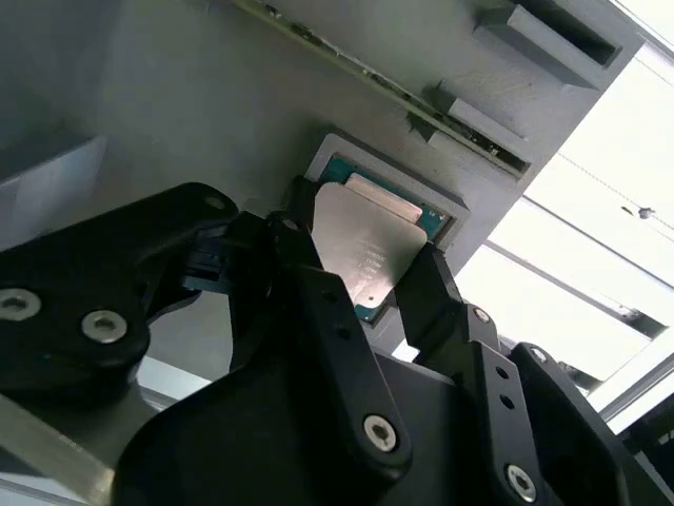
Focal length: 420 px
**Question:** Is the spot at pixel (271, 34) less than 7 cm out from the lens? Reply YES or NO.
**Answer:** NO

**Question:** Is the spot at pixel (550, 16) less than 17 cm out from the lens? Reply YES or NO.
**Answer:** YES

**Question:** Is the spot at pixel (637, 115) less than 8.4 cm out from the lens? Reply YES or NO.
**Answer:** NO

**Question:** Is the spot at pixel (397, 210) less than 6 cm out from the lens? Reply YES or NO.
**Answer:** NO

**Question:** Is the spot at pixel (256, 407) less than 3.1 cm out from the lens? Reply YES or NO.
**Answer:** NO

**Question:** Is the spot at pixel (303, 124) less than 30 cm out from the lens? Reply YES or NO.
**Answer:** YES

